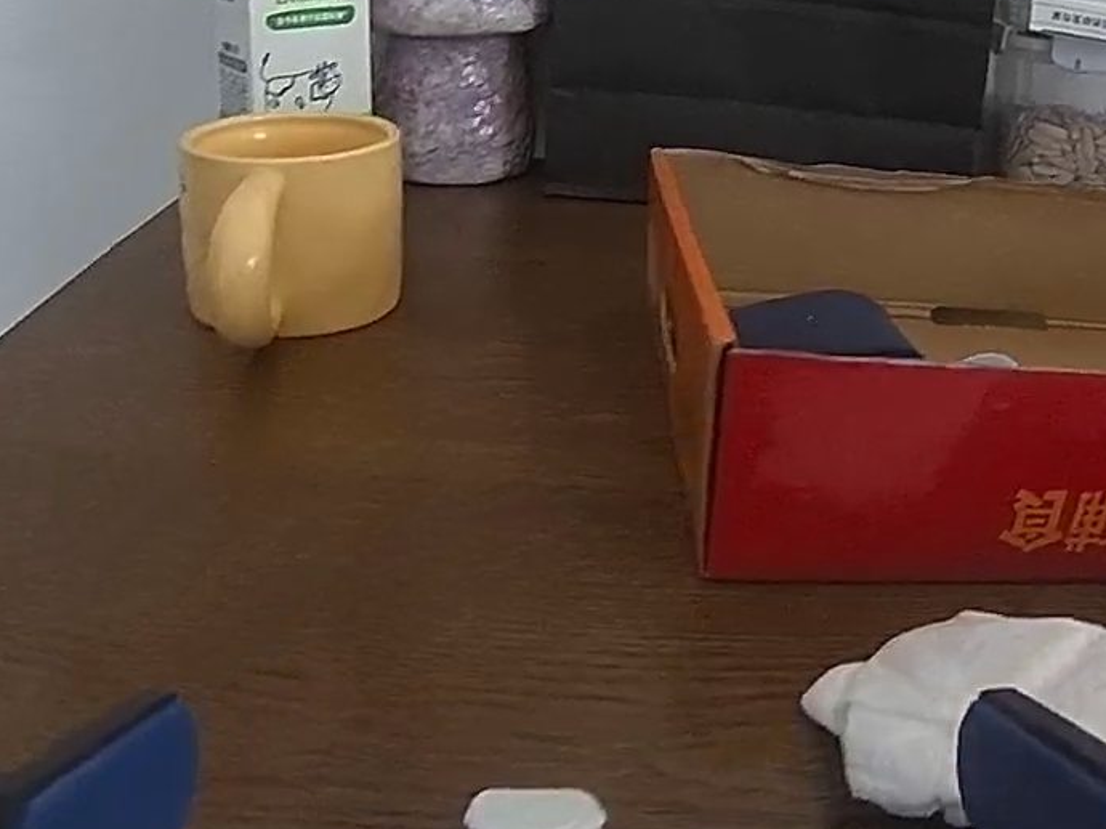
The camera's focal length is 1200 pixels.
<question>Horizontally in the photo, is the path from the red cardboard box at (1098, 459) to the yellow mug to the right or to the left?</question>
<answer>left</answer>
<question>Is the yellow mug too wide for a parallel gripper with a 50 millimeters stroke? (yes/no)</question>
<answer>Yes.</answer>
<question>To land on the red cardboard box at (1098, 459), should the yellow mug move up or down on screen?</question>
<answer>down</answer>
